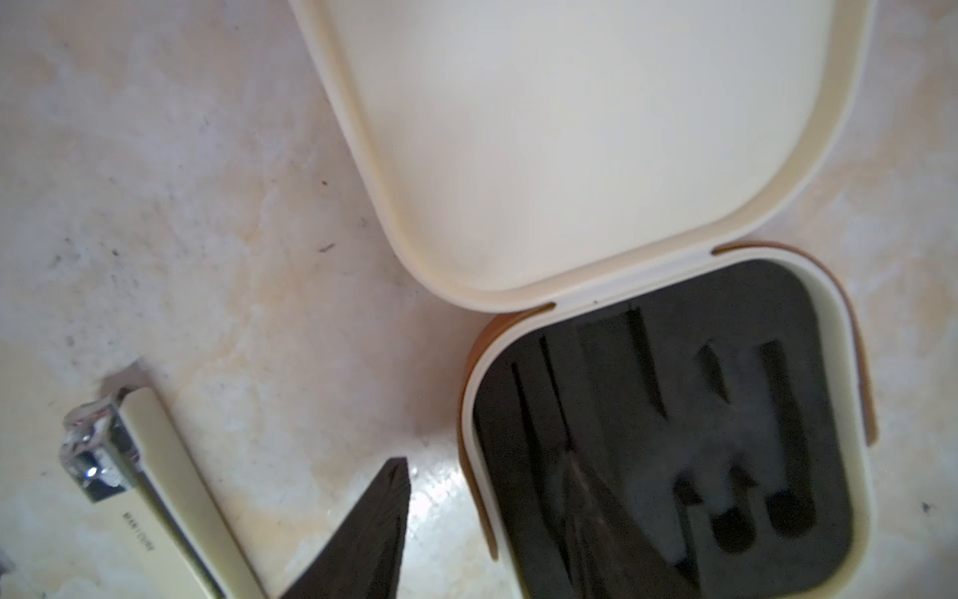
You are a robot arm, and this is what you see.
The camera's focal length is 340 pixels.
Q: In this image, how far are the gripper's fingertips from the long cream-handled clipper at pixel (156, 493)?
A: 98 mm.
